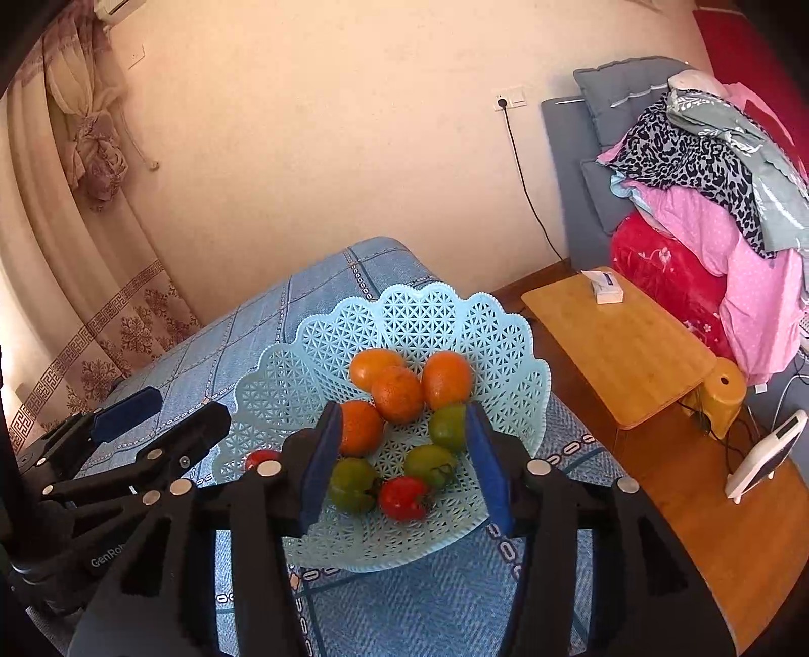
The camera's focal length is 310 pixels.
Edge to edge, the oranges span 32 mm.
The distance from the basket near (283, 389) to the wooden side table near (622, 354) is 779 mm.
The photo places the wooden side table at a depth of 649 mm.
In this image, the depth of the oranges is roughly 191 mm.
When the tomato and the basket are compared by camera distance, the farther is the basket.
